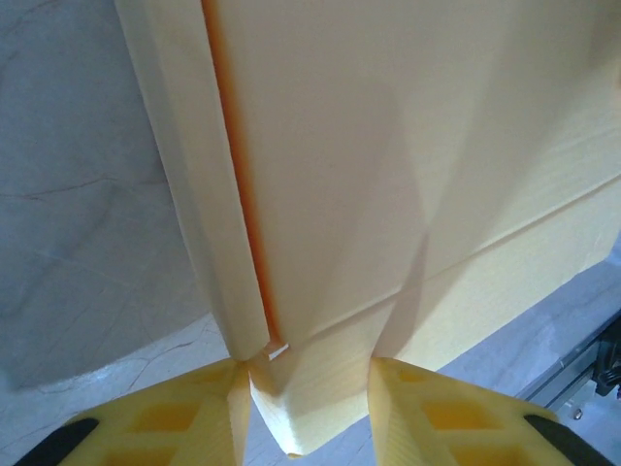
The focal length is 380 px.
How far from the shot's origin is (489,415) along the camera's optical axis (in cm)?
6.4

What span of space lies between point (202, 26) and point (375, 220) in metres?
0.049

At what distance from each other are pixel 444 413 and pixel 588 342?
0.958ft

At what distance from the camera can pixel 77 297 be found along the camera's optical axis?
3.45 inches

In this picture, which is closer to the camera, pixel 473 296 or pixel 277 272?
pixel 277 272

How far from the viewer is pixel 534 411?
64mm

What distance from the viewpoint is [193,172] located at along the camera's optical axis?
0.056 metres

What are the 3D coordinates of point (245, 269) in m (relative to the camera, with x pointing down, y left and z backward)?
(0.006, 0.011, -0.067)

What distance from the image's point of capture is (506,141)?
3.80 inches

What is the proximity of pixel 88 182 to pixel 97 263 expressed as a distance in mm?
19

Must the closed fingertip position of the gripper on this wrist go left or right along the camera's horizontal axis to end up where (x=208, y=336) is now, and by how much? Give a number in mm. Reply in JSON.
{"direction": "left", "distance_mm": 29}

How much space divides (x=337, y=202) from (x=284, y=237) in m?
0.013

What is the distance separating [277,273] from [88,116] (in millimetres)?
51

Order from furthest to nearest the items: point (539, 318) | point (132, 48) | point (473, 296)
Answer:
1. point (539, 318)
2. point (473, 296)
3. point (132, 48)

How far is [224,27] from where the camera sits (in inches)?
2.04

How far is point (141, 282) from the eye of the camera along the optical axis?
0.094 meters

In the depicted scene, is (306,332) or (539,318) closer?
(306,332)

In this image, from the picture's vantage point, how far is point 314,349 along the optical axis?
83mm

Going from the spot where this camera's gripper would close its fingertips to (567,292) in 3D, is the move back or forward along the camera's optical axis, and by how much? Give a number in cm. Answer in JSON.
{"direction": "forward", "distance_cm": 14.3}

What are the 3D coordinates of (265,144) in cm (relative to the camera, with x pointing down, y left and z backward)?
(-1.4, 0.6, -6.1)

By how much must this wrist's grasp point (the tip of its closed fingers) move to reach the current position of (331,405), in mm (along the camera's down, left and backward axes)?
(7, -6, -2)

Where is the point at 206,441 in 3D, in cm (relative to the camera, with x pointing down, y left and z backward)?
(3.1, 1.5, -5.7)

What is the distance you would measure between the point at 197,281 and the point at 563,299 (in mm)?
233

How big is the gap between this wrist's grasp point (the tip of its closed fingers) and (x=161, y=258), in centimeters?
4.7

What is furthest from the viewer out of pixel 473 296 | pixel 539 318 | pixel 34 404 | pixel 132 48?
pixel 539 318

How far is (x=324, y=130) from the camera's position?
0.066 meters
